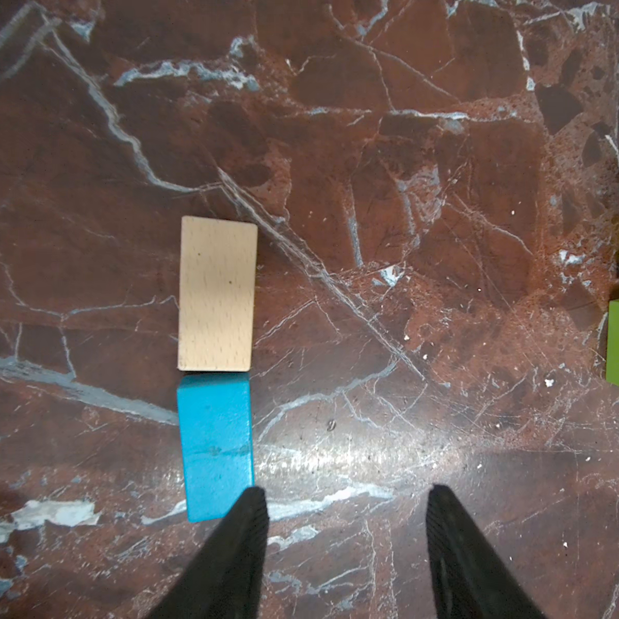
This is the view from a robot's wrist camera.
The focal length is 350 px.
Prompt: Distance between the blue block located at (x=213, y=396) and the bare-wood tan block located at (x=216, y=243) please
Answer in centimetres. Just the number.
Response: 6.1

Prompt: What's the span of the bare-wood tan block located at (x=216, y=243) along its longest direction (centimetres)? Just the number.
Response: 5.9

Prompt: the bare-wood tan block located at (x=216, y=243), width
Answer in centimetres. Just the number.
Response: 2.9

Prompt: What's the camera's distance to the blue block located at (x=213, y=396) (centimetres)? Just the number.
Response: 14.9

